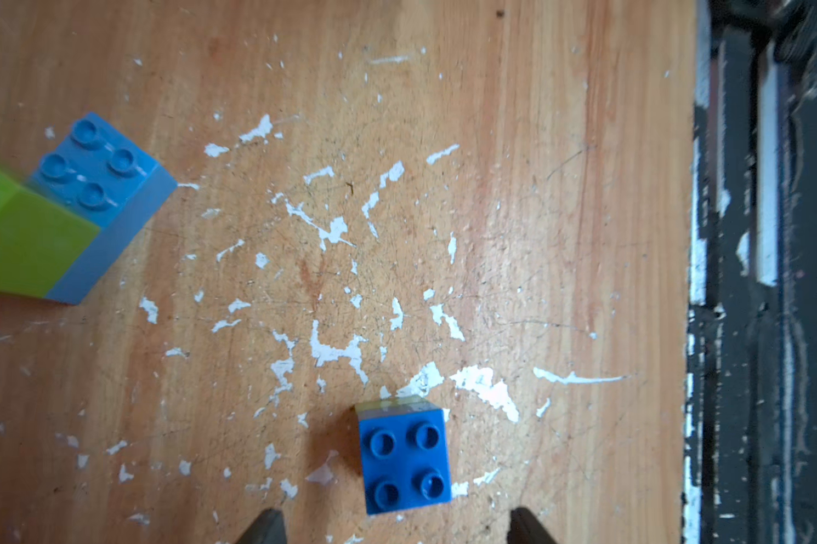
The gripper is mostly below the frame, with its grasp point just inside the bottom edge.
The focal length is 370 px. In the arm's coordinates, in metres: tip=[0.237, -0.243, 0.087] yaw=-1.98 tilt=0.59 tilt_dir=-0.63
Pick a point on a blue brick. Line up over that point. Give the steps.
Blue brick: at (403, 458)
Going straight down, the gripper lands at: (380, 484)
Gap right in the picture ≈ 0.008 m
Gap up in the picture ≈ 0.008 m
Picture right, in the arm's axes = (cos(yaw), sin(yaw)) = (cos(-1.98), sin(-1.98)) = (-0.398, -0.917)
Picture up, in the arm's axes = (-sin(yaw), cos(yaw)) = (0.917, -0.398)
Move = gap right * picture right + gap up * picture up = 0.008 * (-0.398, -0.917) + 0.008 * (0.917, -0.398) = (0.004, -0.011) m
Goal = tip + move = (0.237, -0.243) + (0.004, -0.011) = (0.241, -0.254) m
Distance to move = sqrt(0.004^2 + (-0.011)^2) = 0.012 m
Lined up already (within 0.02 m)? 0.012 < 0.02, so yes
